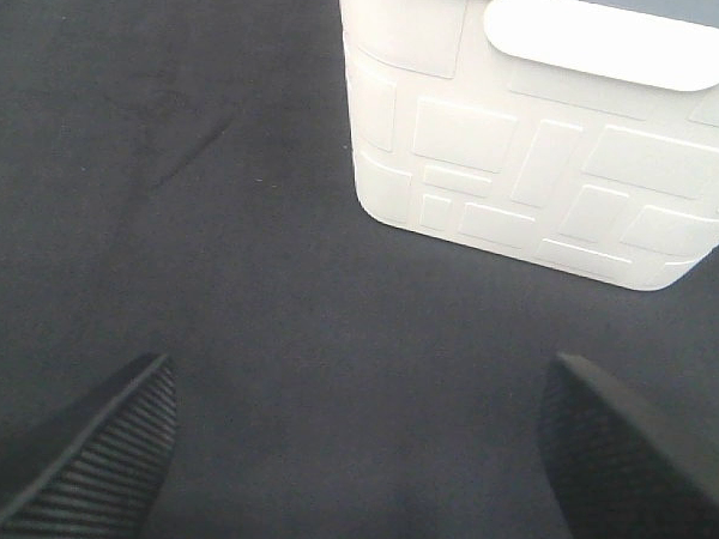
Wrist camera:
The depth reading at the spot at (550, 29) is 23 cm.
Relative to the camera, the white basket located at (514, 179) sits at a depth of 32 cm.
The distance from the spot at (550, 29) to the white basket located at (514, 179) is 10 cm.
